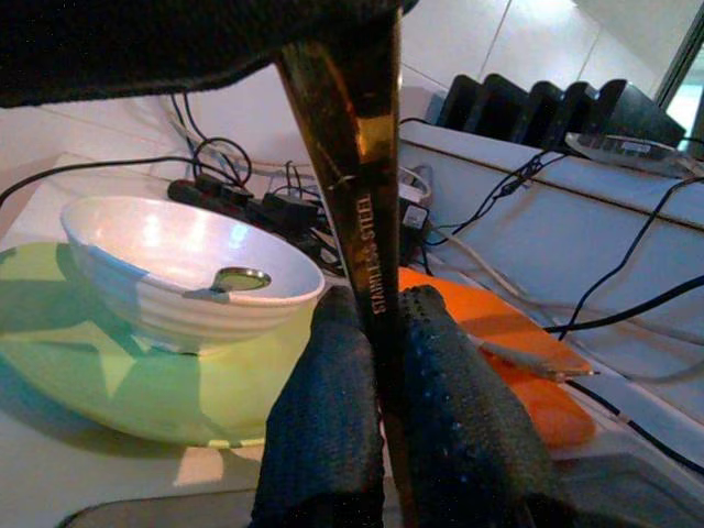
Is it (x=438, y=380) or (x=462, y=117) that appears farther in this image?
(x=462, y=117)

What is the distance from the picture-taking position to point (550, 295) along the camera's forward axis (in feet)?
1.66

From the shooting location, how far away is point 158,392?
22.2 centimetres

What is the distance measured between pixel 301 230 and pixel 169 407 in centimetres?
36.9

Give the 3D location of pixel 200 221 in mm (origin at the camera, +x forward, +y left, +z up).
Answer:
(333, 113, 30)

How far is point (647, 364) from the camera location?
1.388ft

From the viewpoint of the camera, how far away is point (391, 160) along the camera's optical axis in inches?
2.63

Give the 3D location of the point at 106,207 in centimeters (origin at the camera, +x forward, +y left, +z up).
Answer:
(28.4, 15.7, 3.5)

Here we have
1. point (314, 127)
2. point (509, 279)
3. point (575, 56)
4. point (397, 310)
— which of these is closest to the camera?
point (314, 127)

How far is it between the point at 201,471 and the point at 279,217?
374 millimetres

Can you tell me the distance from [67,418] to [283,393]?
183 mm

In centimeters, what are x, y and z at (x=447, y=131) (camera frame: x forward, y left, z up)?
(72.8, -16.1, 21.4)

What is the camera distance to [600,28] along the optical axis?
0.96 m

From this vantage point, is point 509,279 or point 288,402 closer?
point 288,402

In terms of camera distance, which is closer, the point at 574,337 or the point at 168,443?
the point at 168,443

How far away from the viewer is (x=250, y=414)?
0.23m

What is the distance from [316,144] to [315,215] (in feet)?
1.69

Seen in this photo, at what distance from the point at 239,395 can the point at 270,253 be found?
12.2 centimetres

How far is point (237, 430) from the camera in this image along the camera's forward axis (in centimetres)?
21.5

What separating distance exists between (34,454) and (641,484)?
15.23 inches

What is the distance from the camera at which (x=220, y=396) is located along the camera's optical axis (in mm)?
235

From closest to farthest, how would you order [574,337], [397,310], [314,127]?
[314,127], [397,310], [574,337]

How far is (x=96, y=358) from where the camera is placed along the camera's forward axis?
231 mm
